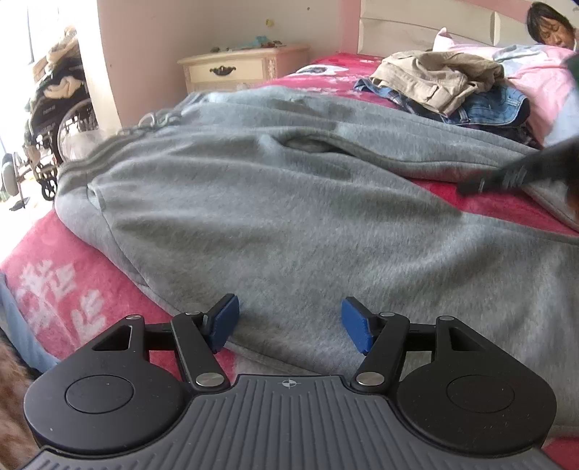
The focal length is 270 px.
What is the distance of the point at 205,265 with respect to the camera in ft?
0.579

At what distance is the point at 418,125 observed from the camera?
0.359 meters

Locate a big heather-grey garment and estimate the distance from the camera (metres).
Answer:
[290, 203], 0.230 metres

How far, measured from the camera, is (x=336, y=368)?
0.131 meters

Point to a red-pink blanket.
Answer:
[54,286]

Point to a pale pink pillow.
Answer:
(543, 80)

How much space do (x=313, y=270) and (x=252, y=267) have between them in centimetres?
4.0

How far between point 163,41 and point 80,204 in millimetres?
1370

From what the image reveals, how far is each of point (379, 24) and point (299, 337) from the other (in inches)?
51.31

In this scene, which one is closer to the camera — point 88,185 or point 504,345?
point 504,345

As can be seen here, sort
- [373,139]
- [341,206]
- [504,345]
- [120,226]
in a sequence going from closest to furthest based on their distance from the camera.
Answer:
[504,345] < [120,226] < [341,206] < [373,139]

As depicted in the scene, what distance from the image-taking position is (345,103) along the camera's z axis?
1.320 ft

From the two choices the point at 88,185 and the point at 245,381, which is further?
the point at 88,185

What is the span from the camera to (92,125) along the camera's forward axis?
1.140 metres

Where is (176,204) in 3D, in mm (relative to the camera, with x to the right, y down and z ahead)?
(-102, -29, 228)

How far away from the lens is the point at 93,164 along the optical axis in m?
0.286

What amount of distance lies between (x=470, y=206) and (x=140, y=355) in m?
0.291

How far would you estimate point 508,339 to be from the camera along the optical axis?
0.414ft

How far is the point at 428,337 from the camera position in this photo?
0.083m

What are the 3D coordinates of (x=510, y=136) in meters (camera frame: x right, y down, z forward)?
(0.426, -0.195, 0.372)
